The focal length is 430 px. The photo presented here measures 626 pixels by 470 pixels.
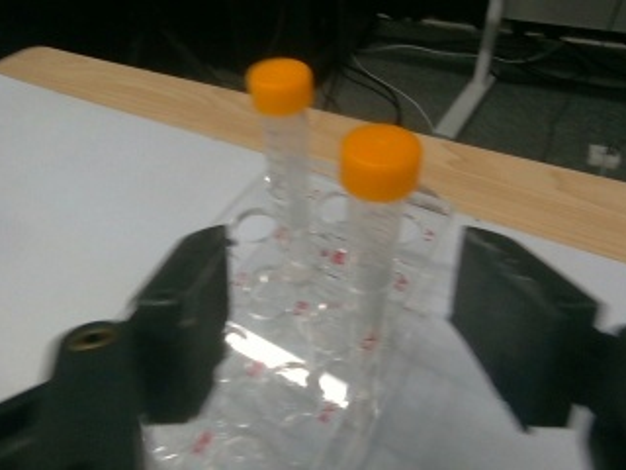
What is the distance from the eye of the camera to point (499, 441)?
17.1 centimetres

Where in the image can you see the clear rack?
[308, 331]

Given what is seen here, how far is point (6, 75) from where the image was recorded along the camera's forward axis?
0.492 meters

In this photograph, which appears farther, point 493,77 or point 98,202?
point 493,77

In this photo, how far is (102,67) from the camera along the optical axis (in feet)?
1.606

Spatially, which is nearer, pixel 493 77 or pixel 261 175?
pixel 261 175

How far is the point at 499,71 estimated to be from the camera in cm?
161.3

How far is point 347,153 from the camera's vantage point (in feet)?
0.356

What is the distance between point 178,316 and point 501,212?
26.2 cm

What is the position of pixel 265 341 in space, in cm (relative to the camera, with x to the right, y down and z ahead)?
(-2.3, 5.0, 19.9)

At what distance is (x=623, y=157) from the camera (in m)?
1.232

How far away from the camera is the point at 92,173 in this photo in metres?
0.314

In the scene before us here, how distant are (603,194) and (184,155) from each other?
29.5 centimetres

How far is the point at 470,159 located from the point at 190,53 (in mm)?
1355

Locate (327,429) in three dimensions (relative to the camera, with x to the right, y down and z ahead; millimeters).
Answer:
(6, 79, 172)

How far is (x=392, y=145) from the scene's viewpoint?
0.108 m

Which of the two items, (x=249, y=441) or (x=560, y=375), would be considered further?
(x=249, y=441)

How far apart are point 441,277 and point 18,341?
225mm
